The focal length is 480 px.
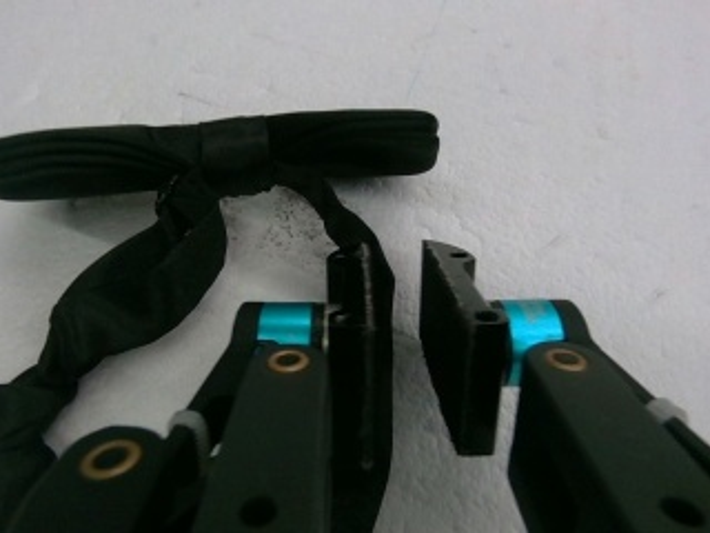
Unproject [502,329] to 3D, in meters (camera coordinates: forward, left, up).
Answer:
(0.072, -0.022, -0.009)

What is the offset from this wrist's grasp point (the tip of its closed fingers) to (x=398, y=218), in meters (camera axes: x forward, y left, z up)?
(0.015, -0.005, 0.019)

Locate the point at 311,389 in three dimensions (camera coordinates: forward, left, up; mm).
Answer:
(62, 6, -16)

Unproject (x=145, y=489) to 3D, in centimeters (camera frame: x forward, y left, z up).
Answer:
(4.9, 2.2, -2.3)

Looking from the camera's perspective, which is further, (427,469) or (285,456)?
(427,469)

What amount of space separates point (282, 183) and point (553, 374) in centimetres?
7.7

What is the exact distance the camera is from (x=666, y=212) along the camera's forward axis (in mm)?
132

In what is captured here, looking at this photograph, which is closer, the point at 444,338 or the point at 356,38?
the point at 444,338

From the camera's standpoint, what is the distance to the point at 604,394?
6.1 centimetres

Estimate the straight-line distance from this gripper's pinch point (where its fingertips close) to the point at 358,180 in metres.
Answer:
0.037

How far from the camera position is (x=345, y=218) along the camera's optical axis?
111 millimetres

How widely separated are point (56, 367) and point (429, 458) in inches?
3.12

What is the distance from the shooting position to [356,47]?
0.157m

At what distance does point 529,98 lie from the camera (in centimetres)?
15.0

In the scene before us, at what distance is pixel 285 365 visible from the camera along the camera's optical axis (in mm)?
69

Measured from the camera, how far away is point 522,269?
0.400ft

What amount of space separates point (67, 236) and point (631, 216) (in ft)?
0.487

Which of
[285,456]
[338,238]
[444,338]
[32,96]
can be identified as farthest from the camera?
[32,96]

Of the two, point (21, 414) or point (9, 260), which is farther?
point (9, 260)

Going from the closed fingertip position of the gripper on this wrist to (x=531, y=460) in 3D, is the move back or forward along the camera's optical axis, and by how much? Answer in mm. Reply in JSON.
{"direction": "back", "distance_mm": 45}

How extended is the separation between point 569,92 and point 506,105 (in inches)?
0.85

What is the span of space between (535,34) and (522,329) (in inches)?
5.08

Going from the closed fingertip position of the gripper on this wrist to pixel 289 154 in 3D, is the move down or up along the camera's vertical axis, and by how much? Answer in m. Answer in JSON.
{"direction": "up", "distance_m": 0.032}

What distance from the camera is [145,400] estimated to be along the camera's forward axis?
0.104m

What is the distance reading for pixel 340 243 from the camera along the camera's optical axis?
11.6 centimetres

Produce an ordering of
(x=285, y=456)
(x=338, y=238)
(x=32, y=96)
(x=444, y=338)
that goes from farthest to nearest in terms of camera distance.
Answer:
(x=32, y=96) → (x=338, y=238) → (x=444, y=338) → (x=285, y=456)

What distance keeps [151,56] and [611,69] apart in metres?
0.148
